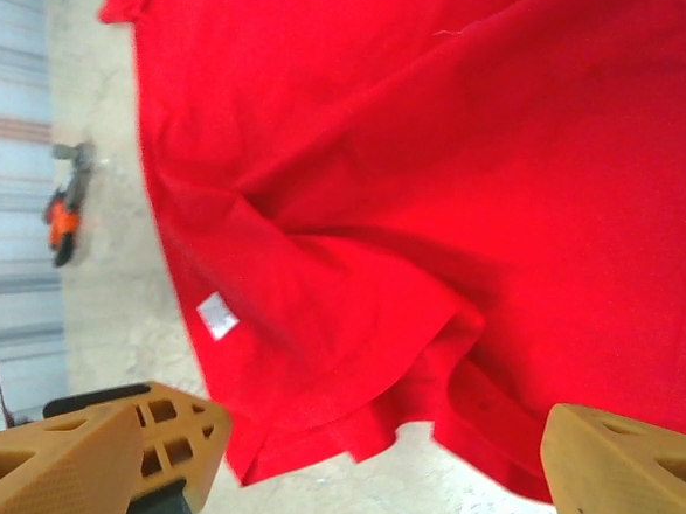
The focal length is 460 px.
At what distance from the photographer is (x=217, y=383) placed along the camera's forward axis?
342mm

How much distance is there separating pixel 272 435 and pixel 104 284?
1.064 feet

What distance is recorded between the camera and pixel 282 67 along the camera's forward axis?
286 mm

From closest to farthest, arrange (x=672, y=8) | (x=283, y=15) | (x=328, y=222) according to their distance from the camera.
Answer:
1. (x=672, y=8)
2. (x=328, y=222)
3. (x=283, y=15)

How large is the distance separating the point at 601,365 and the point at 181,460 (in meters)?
0.166

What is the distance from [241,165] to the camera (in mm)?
319

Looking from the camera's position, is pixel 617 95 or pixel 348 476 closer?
pixel 617 95

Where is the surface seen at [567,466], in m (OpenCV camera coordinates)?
(0.042, 0.039, 0.085)

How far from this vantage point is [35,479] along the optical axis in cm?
6.4

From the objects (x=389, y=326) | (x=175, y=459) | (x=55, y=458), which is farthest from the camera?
(x=389, y=326)

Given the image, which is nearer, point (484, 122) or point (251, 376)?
point (484, 122)

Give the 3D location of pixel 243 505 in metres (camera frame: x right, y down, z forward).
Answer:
(-0.073, 0.183, 0.336)

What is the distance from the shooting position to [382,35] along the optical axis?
232mm

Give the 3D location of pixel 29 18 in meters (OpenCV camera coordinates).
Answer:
(-0.471, -0.360, 0.685)

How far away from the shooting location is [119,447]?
0.086 meters

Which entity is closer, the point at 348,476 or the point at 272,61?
the point at 348,476

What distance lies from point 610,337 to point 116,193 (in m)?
0.471

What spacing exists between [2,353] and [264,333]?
21.68 inches

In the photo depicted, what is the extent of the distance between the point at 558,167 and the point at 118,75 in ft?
1.496

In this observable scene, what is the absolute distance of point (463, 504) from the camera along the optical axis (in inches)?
8.33

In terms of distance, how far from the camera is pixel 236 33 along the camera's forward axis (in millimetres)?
317

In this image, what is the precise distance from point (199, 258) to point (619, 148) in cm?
24.6

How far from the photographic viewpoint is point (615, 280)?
0.166 m
